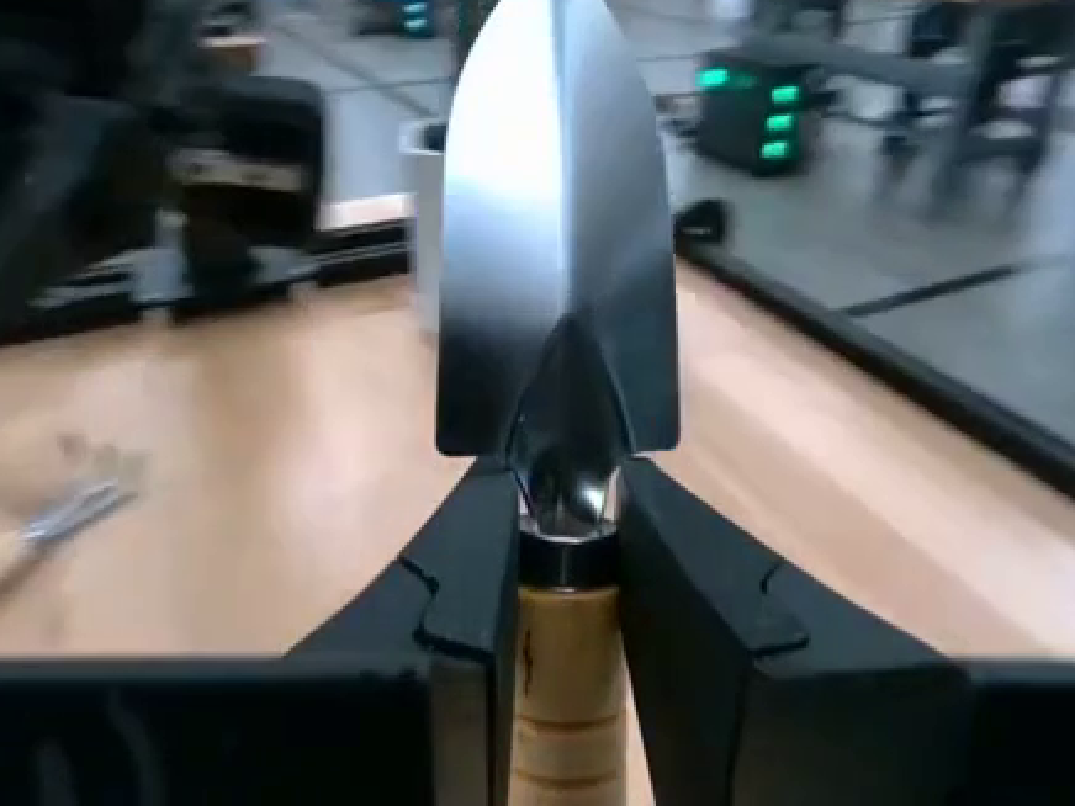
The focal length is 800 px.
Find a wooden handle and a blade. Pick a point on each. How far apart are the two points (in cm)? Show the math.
Wooden handle: pixel (565, 760), depth ≈ 9.8 cm
Blade: pixel (555, 289), depth ≈ 10.7 cm
Gap across the image ≈ 5.9 cm
Depth gap = 10.7 − 9.8 = 0.9 cm
Total distance = √(gap across the image² + depth gap²) = √(5.9² + 0.9²) = 6.0 cm
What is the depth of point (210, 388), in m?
0.506
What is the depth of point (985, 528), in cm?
39.4
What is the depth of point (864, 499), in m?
0.414
